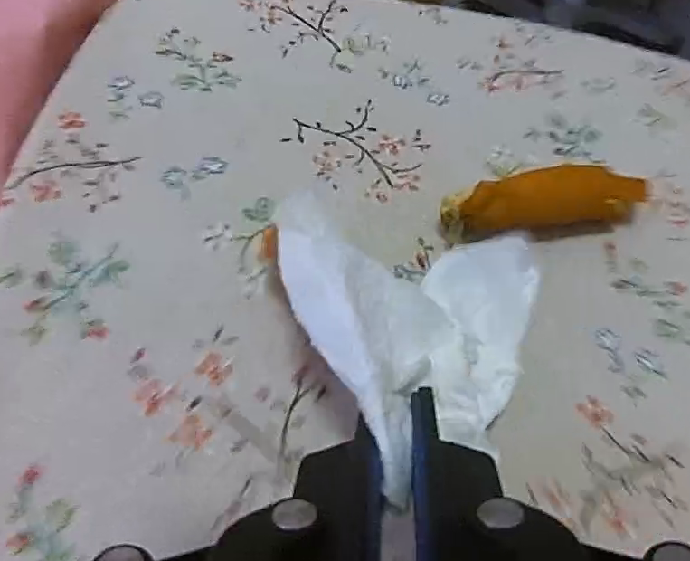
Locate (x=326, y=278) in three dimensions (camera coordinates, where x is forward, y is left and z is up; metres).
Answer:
(0.154, 0.005, 0.001)

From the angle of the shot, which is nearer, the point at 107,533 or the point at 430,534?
the point at 430,534

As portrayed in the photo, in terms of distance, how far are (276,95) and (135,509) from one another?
0.17 meters

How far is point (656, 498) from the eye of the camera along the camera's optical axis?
14.9 centimetres

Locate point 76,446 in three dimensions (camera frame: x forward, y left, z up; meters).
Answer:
(0.138, 0.076, -0.046)

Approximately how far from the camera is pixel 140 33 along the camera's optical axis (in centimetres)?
24.1

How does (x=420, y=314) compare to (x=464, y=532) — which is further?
(x=420, y=314)

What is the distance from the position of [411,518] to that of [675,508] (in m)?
0.09

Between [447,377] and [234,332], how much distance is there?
6.4cm

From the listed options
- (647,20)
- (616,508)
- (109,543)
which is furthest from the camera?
(647,20)

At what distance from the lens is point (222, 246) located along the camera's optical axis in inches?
7.15

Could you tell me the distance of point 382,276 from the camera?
0.16 m

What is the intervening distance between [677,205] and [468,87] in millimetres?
116

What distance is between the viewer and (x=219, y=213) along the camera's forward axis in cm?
18.9

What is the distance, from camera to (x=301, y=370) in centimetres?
16.2

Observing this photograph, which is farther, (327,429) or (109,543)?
(327,429)

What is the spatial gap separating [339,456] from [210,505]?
60mm

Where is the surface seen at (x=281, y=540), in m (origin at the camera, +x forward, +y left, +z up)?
(0.073, 0.010, -0.037)

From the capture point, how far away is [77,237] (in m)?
0.17

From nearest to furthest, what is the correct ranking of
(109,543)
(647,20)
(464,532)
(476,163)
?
(464,532) → (109,543) → (476,163) → (647,20)

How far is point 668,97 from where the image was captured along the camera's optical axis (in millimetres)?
280

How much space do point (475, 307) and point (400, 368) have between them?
4.3 cm

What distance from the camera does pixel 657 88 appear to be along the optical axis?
0.28 m
